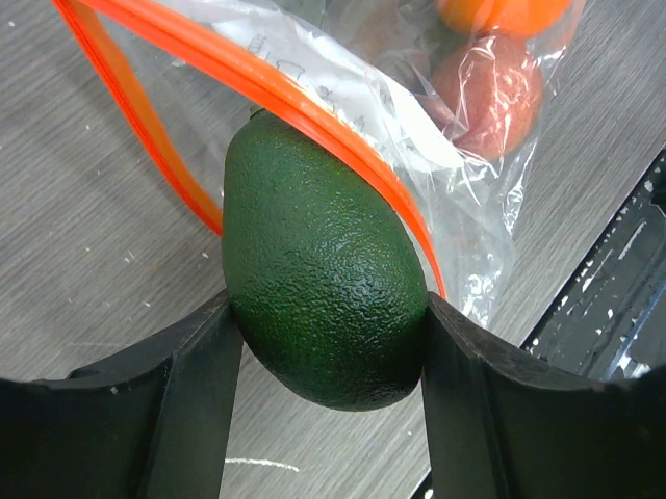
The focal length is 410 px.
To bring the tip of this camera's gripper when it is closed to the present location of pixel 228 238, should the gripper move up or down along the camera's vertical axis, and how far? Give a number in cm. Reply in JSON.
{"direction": "up", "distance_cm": 2.1}

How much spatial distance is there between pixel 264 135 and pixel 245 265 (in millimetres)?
40

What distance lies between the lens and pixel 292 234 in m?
0.112

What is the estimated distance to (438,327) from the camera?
11.0 cm

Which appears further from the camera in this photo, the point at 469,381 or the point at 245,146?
the point at 245,146

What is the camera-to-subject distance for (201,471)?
3.91 inches

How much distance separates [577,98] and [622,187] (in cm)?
7.3

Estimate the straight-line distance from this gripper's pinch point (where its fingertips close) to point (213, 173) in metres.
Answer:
0.095

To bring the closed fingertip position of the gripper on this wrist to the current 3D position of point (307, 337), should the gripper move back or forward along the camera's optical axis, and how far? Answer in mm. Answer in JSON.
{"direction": "back", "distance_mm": 40}

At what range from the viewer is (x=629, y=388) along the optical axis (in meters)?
0.042

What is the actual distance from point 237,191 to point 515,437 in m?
0.095

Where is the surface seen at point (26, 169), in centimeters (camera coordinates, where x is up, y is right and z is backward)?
(3.6, -13.5, -17.7)

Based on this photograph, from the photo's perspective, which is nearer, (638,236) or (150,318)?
(150,318)

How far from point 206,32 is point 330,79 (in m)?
0.046

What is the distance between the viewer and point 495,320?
0.250m

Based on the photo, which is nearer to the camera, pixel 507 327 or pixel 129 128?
pixel 129 128

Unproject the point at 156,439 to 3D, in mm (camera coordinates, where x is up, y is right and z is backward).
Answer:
(-34, -32, -74)

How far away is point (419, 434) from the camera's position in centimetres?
22.9

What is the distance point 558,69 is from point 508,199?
0.109 metres

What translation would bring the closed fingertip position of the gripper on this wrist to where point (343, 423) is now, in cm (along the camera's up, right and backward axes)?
(-7.4, 0.8, -6.6)

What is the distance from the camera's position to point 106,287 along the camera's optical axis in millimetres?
184

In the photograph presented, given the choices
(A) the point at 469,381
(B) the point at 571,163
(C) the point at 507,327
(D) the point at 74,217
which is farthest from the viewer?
(B) the point at 571,163

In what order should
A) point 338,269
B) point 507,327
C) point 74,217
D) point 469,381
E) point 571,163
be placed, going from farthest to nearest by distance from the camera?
1. point 571,163
2. point 507,327
3. point 74,217
4. point 338,269
5. point 469,381

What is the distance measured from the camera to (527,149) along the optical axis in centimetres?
25.6

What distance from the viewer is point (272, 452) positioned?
20.3 cm

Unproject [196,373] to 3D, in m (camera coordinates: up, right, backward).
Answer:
(-0.028, -0.032, -0.094)

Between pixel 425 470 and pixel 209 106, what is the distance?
22.8cm
